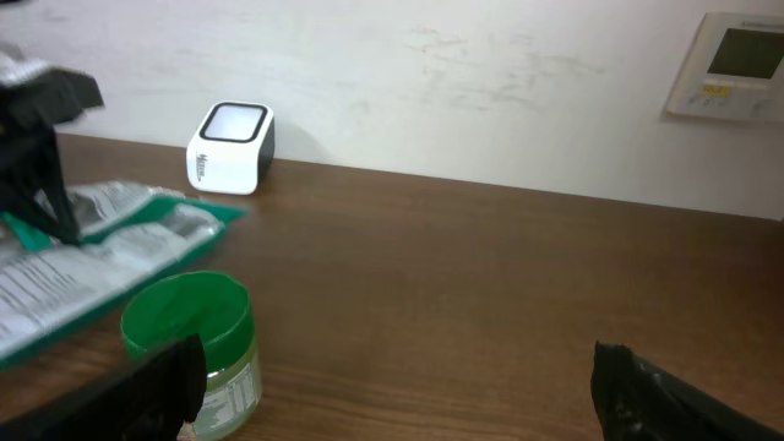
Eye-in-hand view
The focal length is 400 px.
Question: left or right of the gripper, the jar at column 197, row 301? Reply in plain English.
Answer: In this image, the jar at column 197, row 301 sits on the gripper's left.

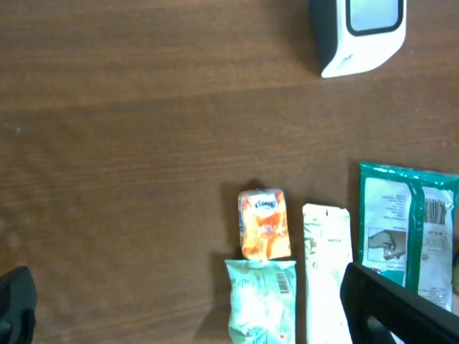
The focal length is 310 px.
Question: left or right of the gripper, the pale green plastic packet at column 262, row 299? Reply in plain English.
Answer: In this image, the pale green plastic packet at column 262, row 299 sits on the gripper's right.

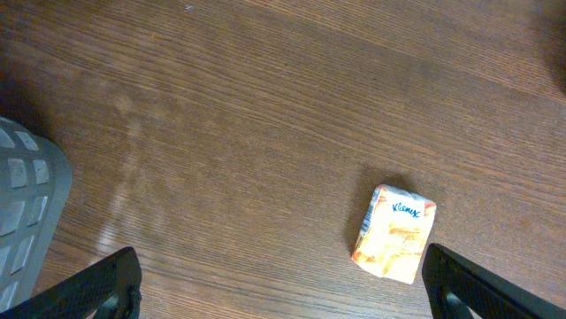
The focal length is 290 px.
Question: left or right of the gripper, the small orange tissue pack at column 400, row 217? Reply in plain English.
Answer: In this image, the small orange tissue pack at column 400, row 217 sits on the gripper's right.

